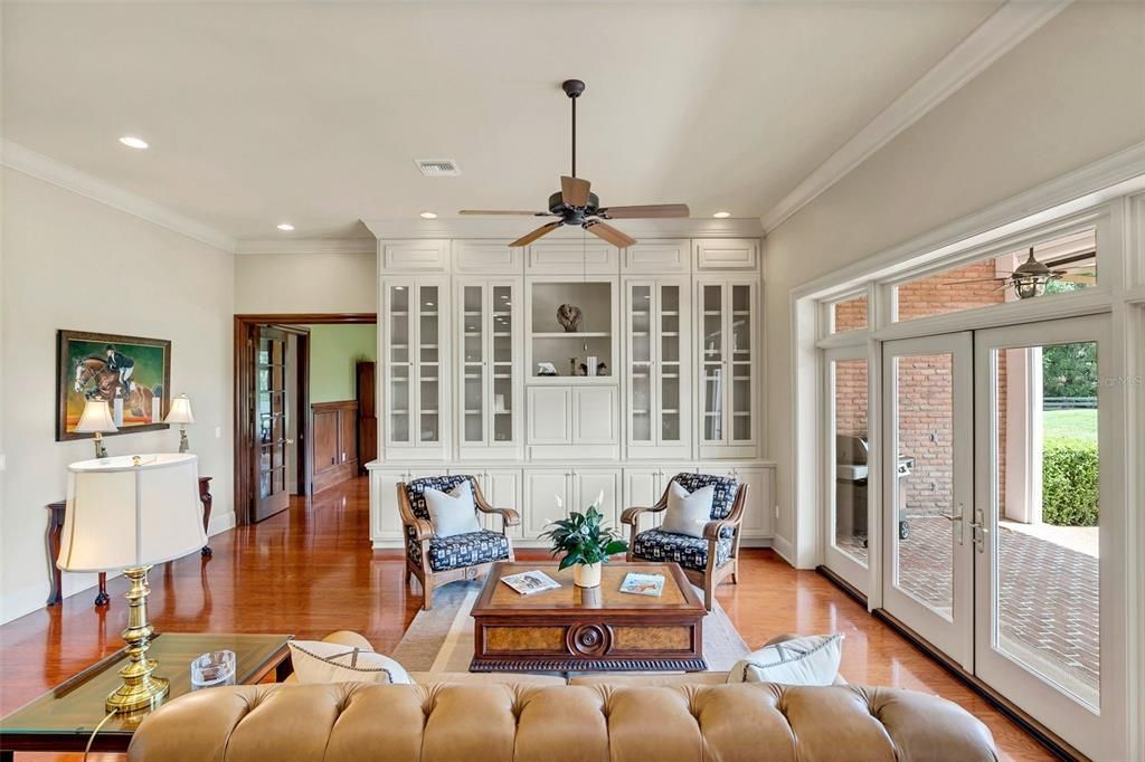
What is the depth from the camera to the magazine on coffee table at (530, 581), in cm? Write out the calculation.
Edges: (500, 578), (560, 585)
Actual size across the line of sight ≈ 34.1 cm
Size in the image = √((560 − 500)² + (585 − 578)²) = 60 px
Focal length ≈ 520 px
Distance = focal length × actual size / size in the image = 520 × 34.1 / 60 = 295.5 cm
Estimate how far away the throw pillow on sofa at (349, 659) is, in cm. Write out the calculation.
Edges: (293, 674), (409, 674)
Actual size across the line of sight ≈ 32.1 cm
Size in the image = 409 − 293 = 116 px
Distance = focal length × actual size / size in the image = 520 × 32.1 / 116 = 143.9 cm
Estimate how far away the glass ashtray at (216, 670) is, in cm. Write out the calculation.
Edges: (190, 669), (236, 669)
Actual size across the line of sight ≈ 14.6 cm
Size in the image = 236 − 190 = 46 px
Distance = focal length × actual size / size in the image = 520 × 14.6 / 46 = 165.0 cm
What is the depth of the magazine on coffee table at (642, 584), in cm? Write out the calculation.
Edges: (622, 582), (663, 586)
Actual size across the line of sight ≈ 23.3 cm
Size in the image = √((663 − 622)² + (586 − 582)²) = 41 px
Distance = focal length × actual size / size in the image = 520 × 23.3 / 41 = 295.5 cm
